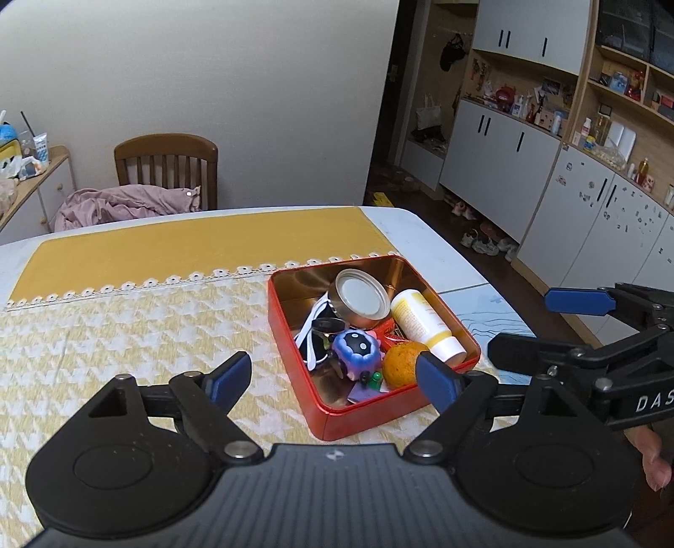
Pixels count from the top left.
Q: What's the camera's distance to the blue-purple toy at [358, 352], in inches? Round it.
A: Close to 11 inches.
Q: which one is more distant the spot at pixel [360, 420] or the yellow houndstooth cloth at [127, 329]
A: The yellow houndstooth cloth at [127, 329] is more distant.
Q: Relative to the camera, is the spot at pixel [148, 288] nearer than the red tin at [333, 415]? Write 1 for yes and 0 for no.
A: 0
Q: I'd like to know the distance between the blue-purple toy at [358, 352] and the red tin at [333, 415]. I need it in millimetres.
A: Around 73 millimetres.
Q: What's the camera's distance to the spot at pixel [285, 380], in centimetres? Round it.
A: Depth: 32 centimetres.
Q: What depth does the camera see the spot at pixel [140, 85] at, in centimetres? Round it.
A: That's 79 centimetres.
